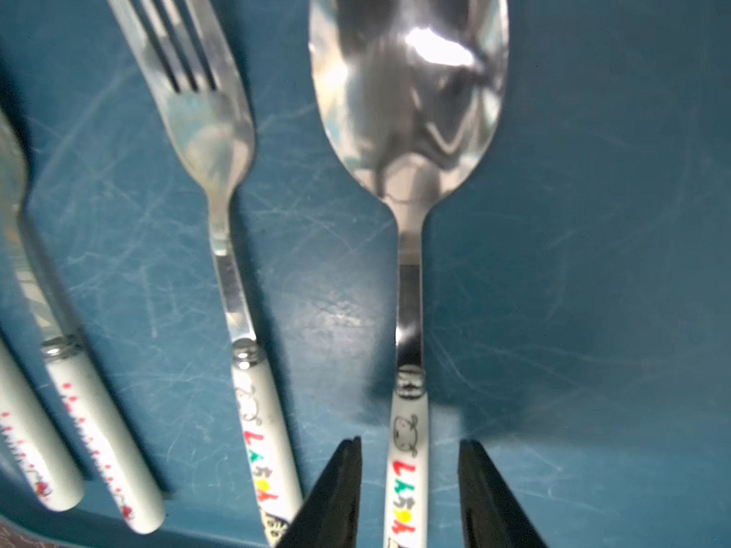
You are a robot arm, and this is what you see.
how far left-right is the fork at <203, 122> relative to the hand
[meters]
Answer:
left 0.050
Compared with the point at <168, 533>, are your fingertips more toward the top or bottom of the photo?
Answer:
top
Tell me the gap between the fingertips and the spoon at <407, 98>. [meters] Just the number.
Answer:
0.091
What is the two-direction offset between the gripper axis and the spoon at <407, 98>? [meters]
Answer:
left 0.001 and up 0.090
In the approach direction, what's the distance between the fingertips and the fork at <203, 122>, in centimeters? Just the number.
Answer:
2.1
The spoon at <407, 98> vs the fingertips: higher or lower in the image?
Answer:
higher
